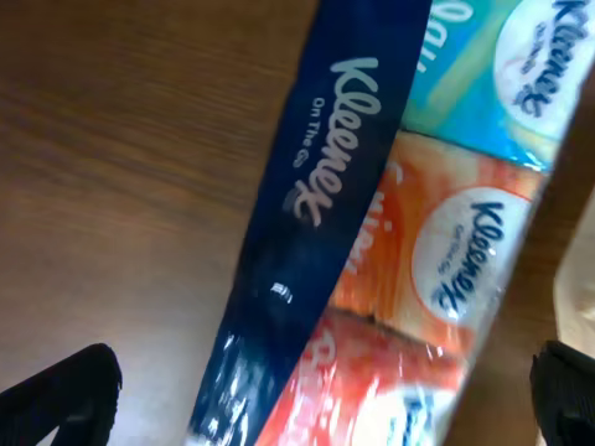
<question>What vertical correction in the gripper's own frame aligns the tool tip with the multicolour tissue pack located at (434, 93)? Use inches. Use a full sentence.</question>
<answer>For the arm to point straight at the multicolour tissue pack located at (434, 93), its up/down shift in the gripper frame is 2.3 inches up.</answer>
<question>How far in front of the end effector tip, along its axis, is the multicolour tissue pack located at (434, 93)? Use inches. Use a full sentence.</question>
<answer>The forward distance from the fingertips along the gripper's axis to the multicolour tissue pack located at (434, 93) is 1.3 inches.</answer>
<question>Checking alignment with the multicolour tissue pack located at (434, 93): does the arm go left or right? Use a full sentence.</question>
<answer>The lateral correction needed for the multicolour tissue pack located at (434, 93) is to the right.</answer>
